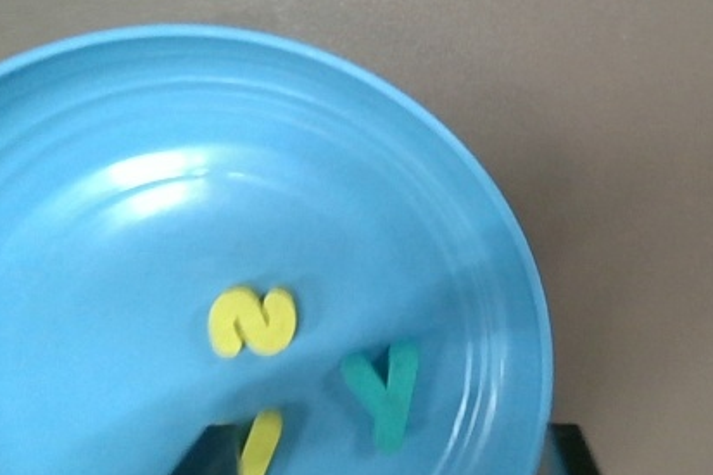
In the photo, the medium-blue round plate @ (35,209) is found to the left of the gripper.
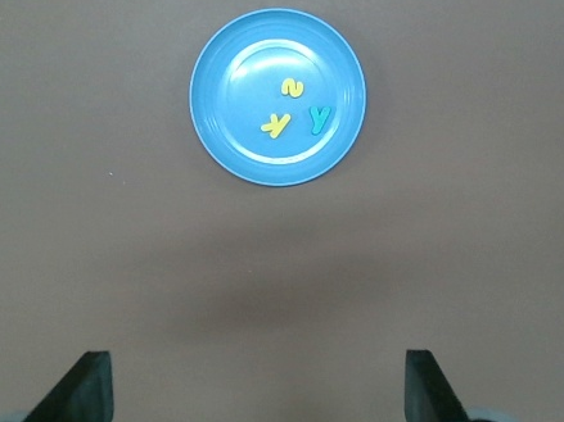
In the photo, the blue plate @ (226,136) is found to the left of the gripper.
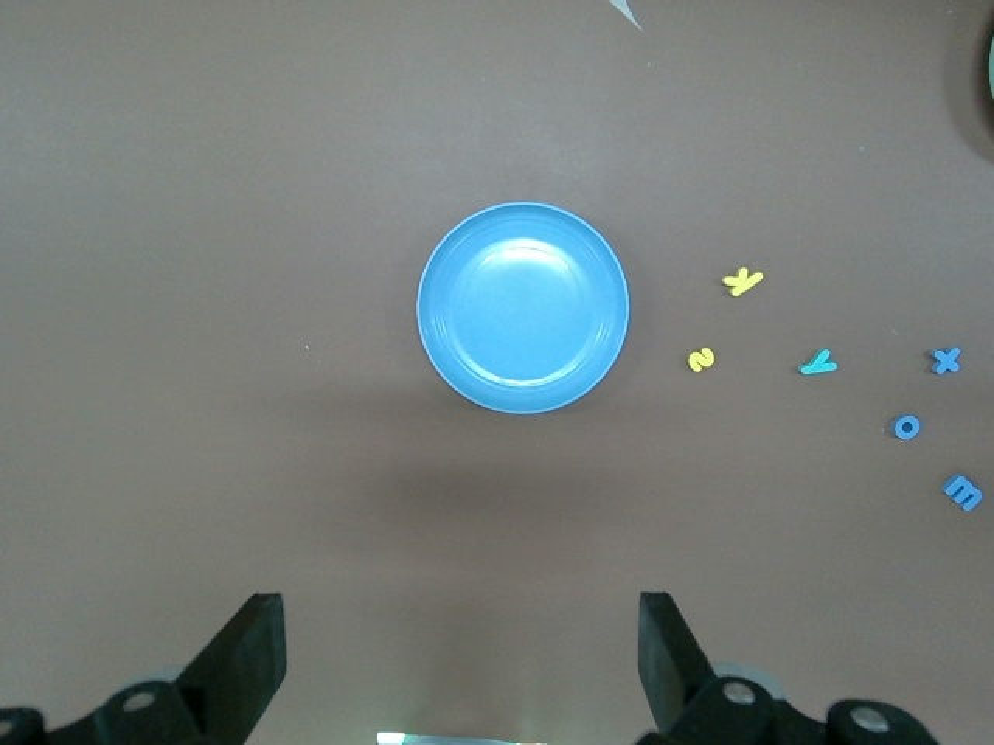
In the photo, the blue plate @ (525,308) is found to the right of the gripper.
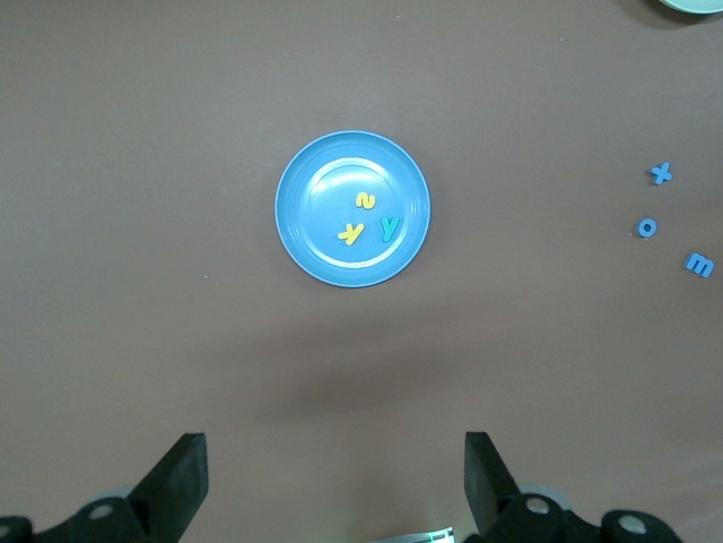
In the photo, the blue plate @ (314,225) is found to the left of the gripper.
